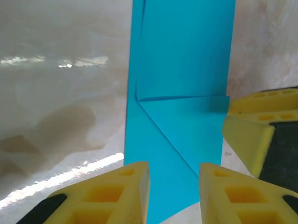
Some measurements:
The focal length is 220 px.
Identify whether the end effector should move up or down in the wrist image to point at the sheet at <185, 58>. Up
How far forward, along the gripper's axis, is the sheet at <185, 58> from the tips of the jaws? 7.7 centimetres
